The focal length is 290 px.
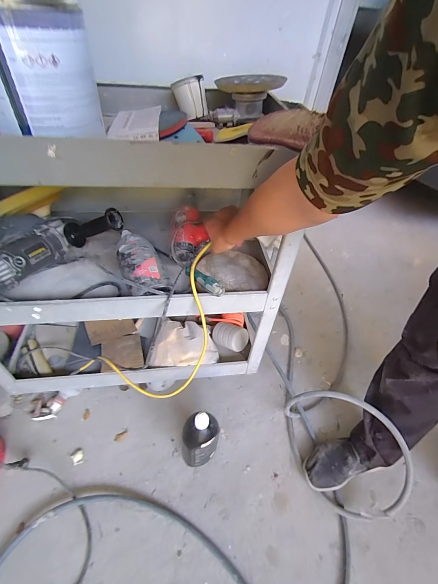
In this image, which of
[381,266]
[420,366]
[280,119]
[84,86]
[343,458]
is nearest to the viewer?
[84,86]

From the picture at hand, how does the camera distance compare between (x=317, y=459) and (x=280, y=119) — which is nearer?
(x=280, y=119)

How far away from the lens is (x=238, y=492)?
736 millimetres

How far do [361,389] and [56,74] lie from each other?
41.20 inches

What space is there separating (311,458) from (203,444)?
0.322 meters

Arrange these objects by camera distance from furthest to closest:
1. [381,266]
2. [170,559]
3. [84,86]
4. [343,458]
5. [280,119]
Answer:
[381,266], [343,458], [170,559], [280,119], [84,86]

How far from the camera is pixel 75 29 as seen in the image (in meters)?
0.369

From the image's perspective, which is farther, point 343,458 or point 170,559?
point 343,458

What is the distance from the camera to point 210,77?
27.81 inches

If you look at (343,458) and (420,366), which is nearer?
(420,366)

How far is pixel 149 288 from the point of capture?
1.958ft

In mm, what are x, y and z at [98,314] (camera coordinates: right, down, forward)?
(-253, 47, 602)

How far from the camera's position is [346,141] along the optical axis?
22.4cm

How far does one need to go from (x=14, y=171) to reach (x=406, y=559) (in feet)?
3.627

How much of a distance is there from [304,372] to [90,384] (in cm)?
68.1

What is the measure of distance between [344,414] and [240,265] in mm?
589

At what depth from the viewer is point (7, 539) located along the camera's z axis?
642mm

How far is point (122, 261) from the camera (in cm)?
66.0

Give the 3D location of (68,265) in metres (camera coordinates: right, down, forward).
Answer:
(-0.377, -0.067, 0.713)

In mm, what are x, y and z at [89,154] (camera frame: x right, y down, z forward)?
(-174, -185, 384)

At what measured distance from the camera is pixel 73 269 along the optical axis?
713 mm

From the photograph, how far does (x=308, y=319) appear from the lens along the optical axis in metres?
1.158

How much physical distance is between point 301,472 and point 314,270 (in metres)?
0.839
